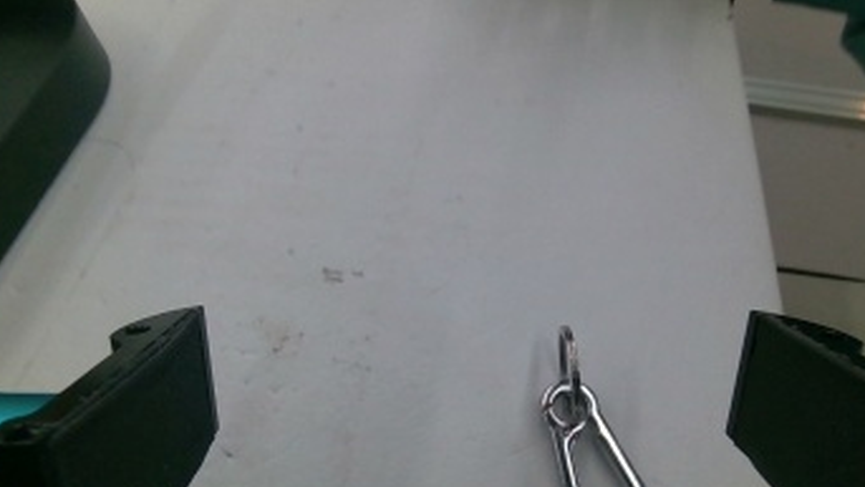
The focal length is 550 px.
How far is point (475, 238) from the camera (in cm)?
21.7
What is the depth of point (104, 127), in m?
0.259
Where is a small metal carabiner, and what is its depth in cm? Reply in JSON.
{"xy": [583, 417], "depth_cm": 17.6}
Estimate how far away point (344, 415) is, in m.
0.183
